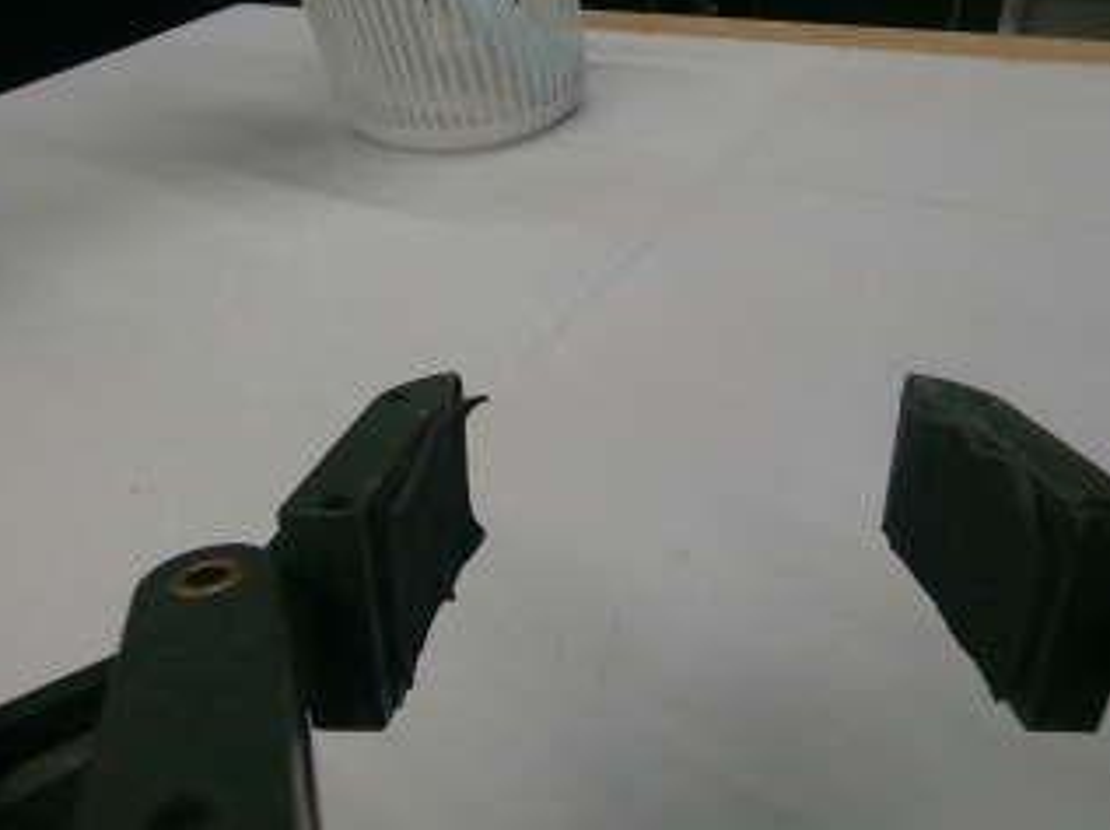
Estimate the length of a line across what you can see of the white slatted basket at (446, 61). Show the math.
True size ≈ 11.6 cm
Opposite edges: (327, 70), (583, 70)
Size in the image = 583 − 327 = 256 px
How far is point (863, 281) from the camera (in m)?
0.240
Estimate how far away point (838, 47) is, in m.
0.396
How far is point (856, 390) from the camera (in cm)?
20.5
